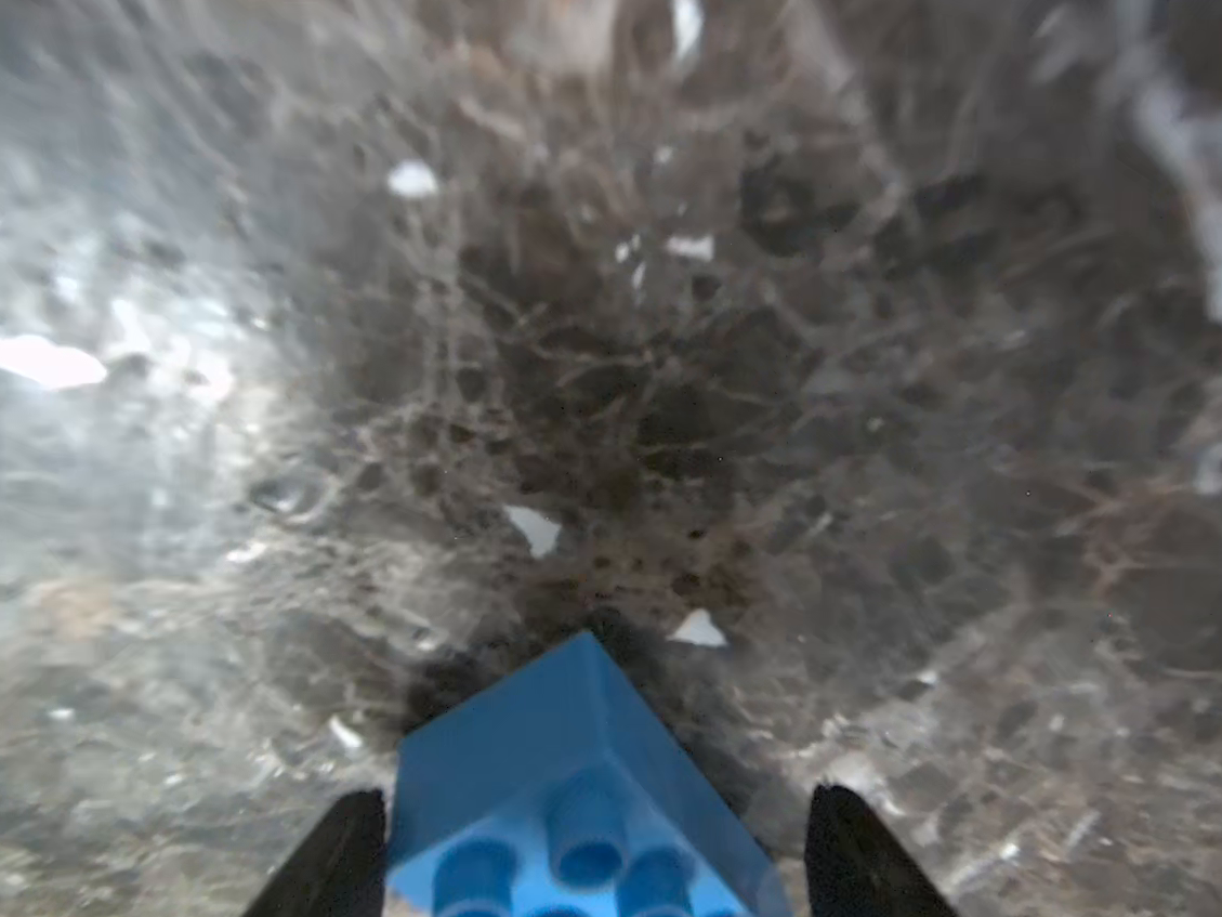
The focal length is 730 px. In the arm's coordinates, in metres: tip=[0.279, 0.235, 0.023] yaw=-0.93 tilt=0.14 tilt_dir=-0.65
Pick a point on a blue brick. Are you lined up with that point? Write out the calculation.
Blue brick: at (577, 863)
Spot straight below the gripper: (590, 827)
Error right in the image ≈ -0.003 m
Error up in the image ≈ 0.002 m
Image right, in the arm's axes = (cos(yaw), sin(yaw)) = (cos(-0.93), sin(-0.93)) = (0.598, -0.802)
Image up, in the arm's axes = (-sin(yaw), cos(yaw)) = (0.802, 0.598)
Move = error right * image right + error up * image up = -0.003 * (0.598, -0.802) + 0.002 * (0.802, 0.598) = (0.000, 0.004) m
Goal = tip + move = (0.279, 0.235) + (0.000, 0.004) = (0.279, 0.239) m
Distance to move = sqrt(0.000^2 + 0.004^2) = 0.004 m
Lined up (within 0.02 m)? 0.004 < 0.02, so yes
